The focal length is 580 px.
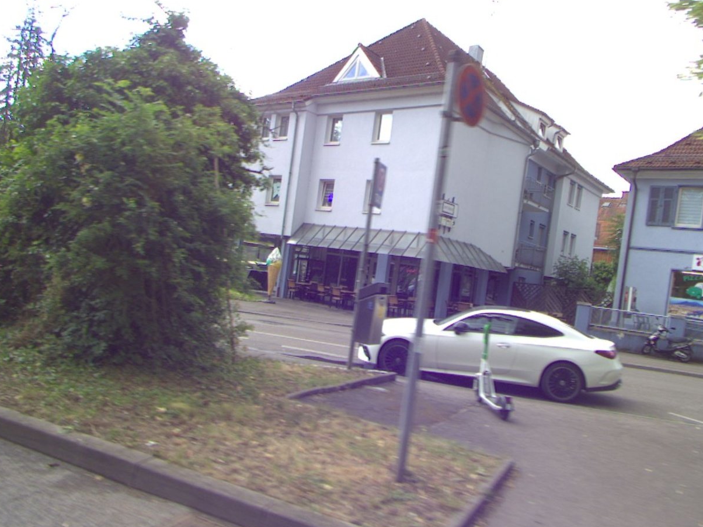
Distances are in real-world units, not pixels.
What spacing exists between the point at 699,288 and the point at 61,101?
23.7 metres

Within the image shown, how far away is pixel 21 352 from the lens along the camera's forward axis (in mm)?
6031

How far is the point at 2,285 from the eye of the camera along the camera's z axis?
7.12m

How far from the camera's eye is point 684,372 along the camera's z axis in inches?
658

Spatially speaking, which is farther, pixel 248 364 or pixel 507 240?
pixel 507 240

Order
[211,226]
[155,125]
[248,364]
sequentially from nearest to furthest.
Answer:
[155,125] → [211,226] → [248,364]

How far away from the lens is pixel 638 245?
24155 mm

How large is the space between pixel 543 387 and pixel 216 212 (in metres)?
6.49

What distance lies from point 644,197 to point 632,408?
1694cm

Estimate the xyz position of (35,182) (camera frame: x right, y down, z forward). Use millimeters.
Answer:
(-2964, -726, 5530)

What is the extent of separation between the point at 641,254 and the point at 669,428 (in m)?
17.8

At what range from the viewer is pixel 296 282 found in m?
28.2

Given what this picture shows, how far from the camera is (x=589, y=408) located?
31.3ft

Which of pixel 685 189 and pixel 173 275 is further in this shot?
pixel 685 189

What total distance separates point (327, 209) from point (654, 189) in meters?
14.0

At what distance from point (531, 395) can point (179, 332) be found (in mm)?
6477

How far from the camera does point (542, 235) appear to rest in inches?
1258

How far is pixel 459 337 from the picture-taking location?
33.3 feet

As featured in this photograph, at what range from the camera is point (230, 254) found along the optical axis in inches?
251

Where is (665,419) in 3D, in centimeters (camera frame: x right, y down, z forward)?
(508, 244, 908)

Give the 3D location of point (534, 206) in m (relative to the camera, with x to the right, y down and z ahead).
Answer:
(8.66, -2.56, 27.08)

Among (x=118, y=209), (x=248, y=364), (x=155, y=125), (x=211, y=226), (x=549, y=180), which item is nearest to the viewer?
(x=118, y=209)
